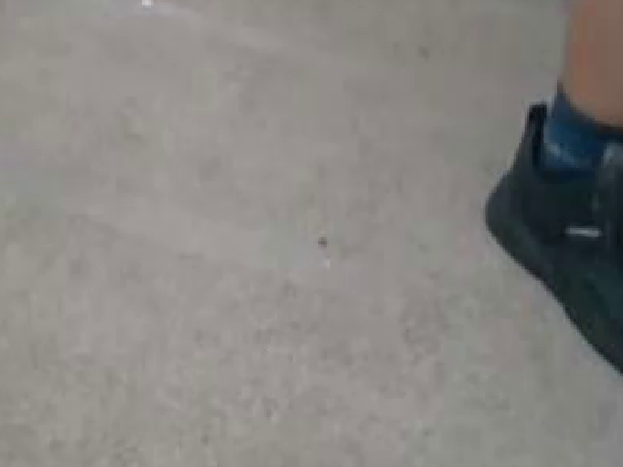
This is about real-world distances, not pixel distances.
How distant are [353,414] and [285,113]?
38.6 cm

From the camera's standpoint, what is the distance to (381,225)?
74.9 cm

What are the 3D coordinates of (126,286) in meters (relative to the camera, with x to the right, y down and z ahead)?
(-0.155, 0.034, 0.640)

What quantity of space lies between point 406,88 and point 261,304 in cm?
41.1

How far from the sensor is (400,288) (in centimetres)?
68.3

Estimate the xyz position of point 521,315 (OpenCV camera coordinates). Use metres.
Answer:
(0.175, 0.051, 0.677)

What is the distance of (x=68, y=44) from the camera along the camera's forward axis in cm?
96.2

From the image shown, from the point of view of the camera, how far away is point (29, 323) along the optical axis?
59.2cm

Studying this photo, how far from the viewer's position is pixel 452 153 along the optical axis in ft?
2.85

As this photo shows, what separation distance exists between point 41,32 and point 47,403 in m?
0.55

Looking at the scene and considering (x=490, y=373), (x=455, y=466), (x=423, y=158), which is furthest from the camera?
(x=423, y=158)

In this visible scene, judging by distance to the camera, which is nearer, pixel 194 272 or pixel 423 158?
pixel 194 272

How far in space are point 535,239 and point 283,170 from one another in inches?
9.73

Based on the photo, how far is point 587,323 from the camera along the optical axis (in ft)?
2.18

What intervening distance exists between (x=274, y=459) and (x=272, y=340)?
9.8 centimetres

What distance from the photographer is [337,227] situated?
74.1 cm

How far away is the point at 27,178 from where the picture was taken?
735 mm

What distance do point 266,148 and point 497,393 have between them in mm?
332

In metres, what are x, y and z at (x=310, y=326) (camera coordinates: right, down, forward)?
(-0.002, 0.057, 0.634)

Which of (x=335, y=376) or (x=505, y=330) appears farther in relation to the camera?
(x=505, y=330)

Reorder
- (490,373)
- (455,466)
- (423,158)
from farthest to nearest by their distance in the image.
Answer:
1. (423,158)
2. (490,373)
3. (455,466)

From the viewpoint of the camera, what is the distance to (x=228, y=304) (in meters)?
0.64
